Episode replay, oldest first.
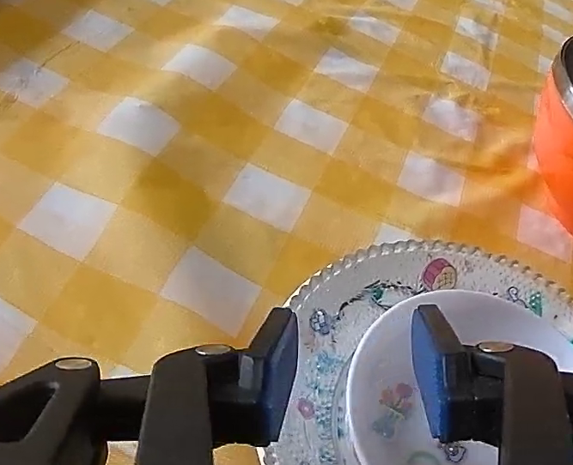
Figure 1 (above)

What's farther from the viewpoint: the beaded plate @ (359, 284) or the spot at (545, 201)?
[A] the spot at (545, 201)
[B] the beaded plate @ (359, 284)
A

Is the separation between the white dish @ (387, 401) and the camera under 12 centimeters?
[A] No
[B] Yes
A

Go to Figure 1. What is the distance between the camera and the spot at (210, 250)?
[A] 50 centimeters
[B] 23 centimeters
B

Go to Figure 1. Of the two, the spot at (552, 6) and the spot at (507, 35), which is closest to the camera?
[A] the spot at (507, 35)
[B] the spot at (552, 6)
A

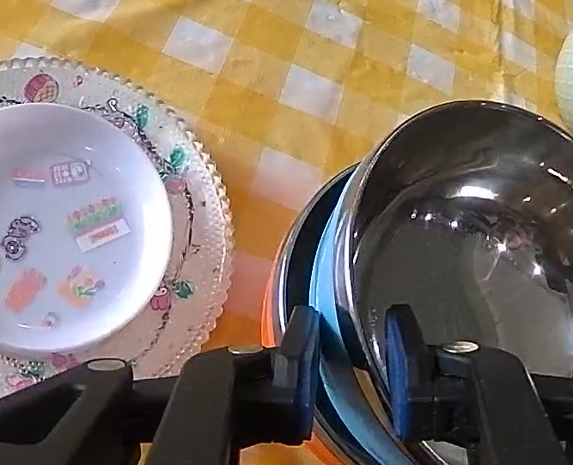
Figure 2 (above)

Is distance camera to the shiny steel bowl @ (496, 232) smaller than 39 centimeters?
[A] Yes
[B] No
A

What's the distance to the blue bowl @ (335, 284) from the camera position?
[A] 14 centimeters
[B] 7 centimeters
A

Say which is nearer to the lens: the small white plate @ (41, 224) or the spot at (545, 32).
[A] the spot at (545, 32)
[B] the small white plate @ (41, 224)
B

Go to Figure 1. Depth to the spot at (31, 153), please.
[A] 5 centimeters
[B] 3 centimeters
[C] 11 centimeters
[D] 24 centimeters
D

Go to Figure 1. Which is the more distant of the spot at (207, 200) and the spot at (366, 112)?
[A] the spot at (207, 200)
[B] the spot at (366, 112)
B

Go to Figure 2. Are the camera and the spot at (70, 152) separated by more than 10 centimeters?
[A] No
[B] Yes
B

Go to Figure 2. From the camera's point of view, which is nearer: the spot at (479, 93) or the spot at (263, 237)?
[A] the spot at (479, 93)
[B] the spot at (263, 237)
B

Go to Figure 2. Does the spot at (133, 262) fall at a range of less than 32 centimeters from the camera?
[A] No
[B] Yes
B

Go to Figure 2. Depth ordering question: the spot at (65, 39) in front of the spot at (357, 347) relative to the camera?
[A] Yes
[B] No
B

